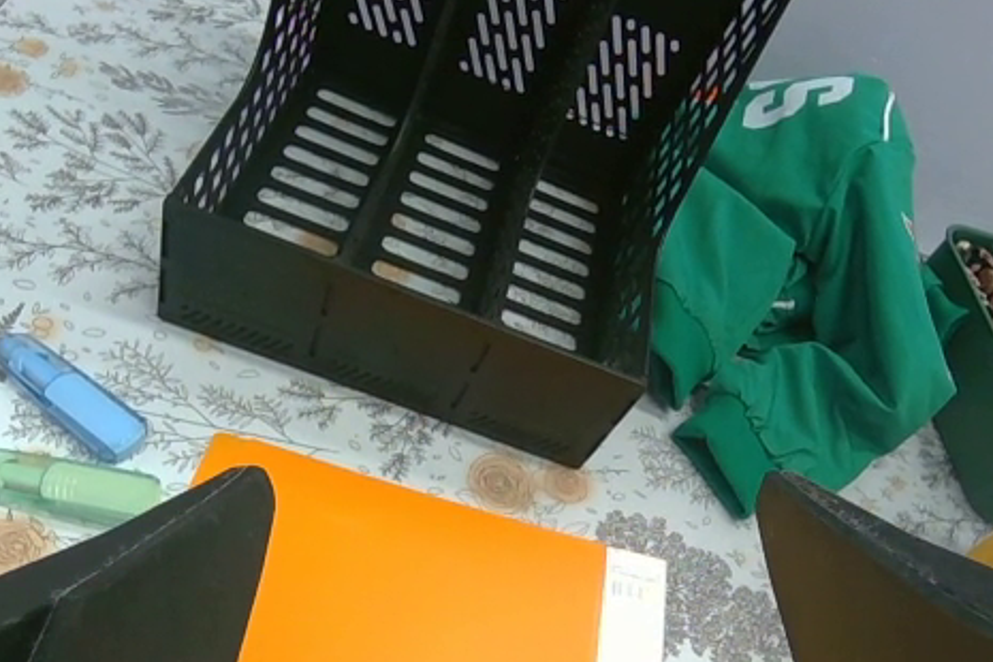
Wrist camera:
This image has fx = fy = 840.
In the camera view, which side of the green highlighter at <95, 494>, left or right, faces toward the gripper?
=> right
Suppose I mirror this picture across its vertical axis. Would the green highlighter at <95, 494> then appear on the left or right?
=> right
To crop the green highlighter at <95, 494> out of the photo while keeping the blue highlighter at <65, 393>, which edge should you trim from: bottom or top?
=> bottom
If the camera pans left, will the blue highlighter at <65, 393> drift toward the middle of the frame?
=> yes
